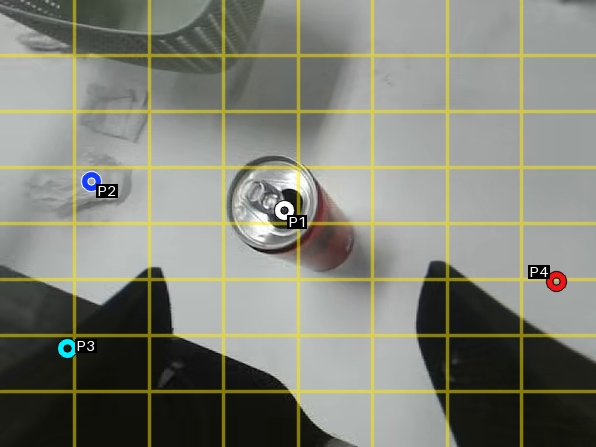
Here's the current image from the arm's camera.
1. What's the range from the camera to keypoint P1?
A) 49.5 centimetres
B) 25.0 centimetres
B
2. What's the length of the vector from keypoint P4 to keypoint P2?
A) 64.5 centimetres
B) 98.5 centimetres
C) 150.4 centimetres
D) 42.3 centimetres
D
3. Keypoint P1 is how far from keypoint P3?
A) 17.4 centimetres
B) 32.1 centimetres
A
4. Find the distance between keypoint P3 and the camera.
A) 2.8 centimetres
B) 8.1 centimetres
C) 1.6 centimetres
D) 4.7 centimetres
B
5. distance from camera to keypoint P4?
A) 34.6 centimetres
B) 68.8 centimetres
A
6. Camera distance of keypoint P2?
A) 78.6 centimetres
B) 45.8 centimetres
B
